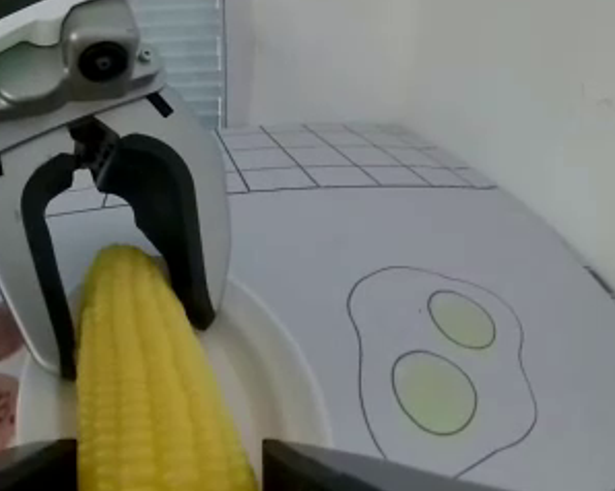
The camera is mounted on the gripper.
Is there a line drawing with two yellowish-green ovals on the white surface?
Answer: Yes, a line drawing with two yellowish-green ovals appears on the white surface.
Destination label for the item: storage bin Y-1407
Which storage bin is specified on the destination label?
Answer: Storage bin Y-1407
Q: distance between the spot at <434, 223> and the plate seen at <298, 374>? Reply in plain English.
Answer: Around 212mm, point to point.
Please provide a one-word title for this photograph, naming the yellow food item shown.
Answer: Corn
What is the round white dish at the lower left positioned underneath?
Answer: The white dish is underneath the ear of corn.
